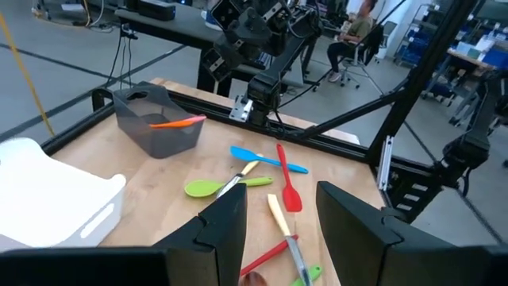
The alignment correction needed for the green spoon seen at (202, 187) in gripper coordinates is 4.6 in left and 7.7 in down.
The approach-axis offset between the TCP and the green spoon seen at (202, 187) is 13.8 in.
